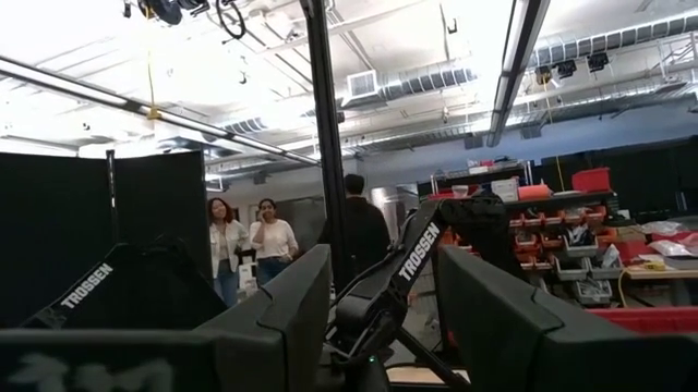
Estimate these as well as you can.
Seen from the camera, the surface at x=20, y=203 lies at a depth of 149.4 cm.
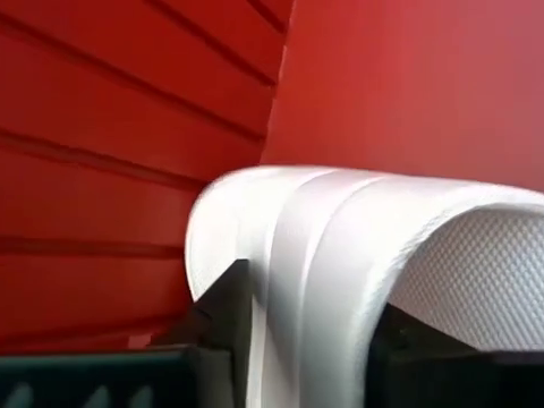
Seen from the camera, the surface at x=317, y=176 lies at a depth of 11.8 cm.
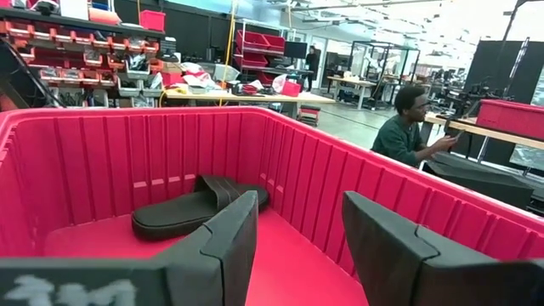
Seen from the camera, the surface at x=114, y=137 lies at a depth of 45.8 cm.
